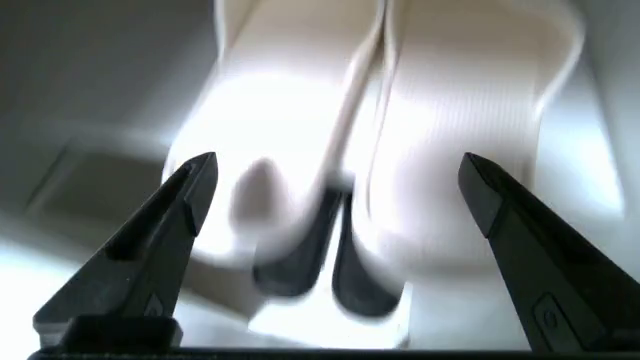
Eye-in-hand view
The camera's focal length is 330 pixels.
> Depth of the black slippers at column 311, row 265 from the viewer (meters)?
0.414 meters
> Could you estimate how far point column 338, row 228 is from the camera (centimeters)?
44.2 centimeters
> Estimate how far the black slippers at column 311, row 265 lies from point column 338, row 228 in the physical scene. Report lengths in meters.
0.063 meters
